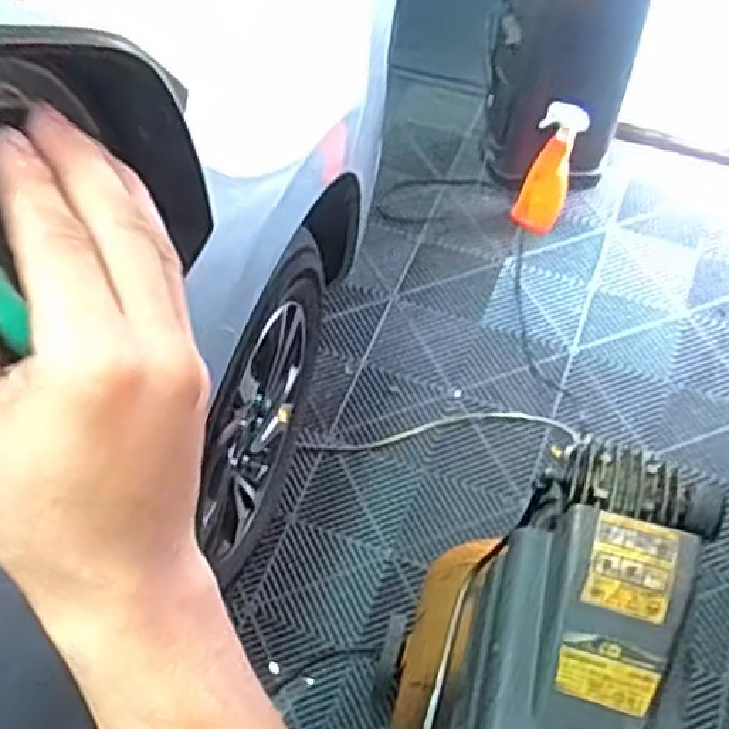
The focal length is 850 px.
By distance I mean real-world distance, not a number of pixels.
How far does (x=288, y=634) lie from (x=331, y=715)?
159 mm

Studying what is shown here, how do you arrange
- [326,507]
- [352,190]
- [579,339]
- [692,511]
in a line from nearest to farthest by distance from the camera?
[692,511] < [352,190] < [326,507] < [579,339]

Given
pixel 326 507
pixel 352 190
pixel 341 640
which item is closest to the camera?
pixel 352 190

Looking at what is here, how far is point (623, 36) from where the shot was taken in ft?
5.87

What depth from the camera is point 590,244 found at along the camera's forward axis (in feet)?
6.46

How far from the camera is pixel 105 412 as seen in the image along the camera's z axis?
227 mm

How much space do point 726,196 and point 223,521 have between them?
1531mm

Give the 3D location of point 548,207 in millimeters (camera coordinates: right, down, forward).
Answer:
(382, -323, 1959)

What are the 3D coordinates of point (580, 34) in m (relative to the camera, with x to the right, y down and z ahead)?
(0.391, -0.603, 1.767)

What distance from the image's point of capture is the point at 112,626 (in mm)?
244

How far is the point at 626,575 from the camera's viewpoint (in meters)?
0.84

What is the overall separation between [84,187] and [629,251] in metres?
1.83

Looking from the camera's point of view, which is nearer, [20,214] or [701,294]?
[20,214]

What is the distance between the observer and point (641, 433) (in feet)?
5.54

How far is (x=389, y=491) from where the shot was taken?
1582 mm

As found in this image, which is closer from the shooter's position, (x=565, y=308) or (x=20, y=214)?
(x=20, y=214)

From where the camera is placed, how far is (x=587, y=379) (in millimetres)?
1761

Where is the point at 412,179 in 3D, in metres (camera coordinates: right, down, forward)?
(0.099, -0.415, 2.072)

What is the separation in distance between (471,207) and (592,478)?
1.21 m

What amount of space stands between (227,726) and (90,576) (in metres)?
0.07

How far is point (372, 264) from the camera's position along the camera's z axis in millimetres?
1879

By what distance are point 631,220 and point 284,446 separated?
3.254ft
